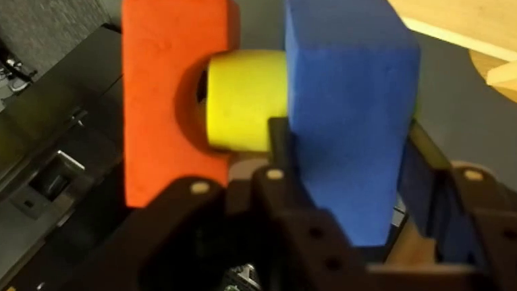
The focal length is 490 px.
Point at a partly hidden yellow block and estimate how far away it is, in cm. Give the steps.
Pixel: (248, 83)
Edge pixels: (247, 50), (247, 150)
Size in the image = 150 − 50 = 100 px
Physical size ≈ 3.5 cm
Depth = focal length × physical size ÷ size in the image = 490 × 3.5 ÷ 100 = 17.1 cm
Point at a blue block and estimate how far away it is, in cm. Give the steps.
Pixel: (353, 51)
Edge pixels: (289, 113), (413, 113)
Size in the image = 413 − 289 = 124 px
Physical size ≈ 3.7 cm
Depth = focal length × physical size ÷ size in the image = 490 × 3.7 ÷ 124 = 14.6 cm
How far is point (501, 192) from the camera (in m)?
0.12
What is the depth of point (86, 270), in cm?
9.1
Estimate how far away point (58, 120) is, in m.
2.84
